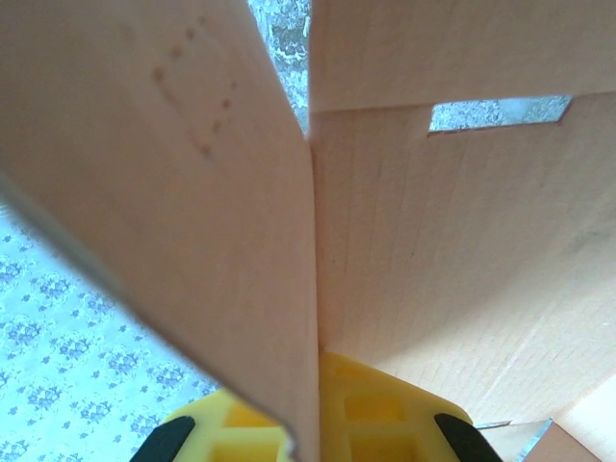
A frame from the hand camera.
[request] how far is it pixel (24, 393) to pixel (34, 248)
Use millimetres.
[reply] roughly 249 mm
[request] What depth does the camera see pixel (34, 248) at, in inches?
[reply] roughly 26.9 in
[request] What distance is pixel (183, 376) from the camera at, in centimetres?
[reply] roughly 69.1 cm
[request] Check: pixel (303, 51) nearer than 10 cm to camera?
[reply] no
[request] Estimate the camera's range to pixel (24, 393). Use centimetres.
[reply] roughly 62.8 cm
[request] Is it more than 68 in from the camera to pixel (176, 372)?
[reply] no
